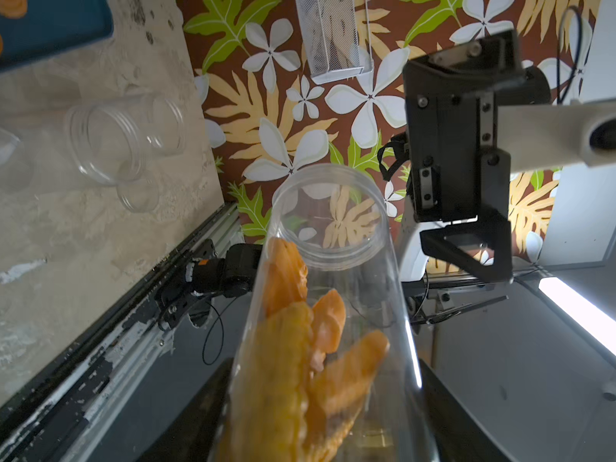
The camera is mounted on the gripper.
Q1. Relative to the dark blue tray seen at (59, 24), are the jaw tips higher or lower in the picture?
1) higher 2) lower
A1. 2

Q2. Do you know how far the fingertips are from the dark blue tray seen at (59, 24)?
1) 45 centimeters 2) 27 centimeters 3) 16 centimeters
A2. 1

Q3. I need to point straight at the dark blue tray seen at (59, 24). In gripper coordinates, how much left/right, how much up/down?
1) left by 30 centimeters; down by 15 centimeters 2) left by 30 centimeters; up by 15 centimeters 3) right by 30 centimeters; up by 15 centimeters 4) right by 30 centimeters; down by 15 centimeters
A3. 2

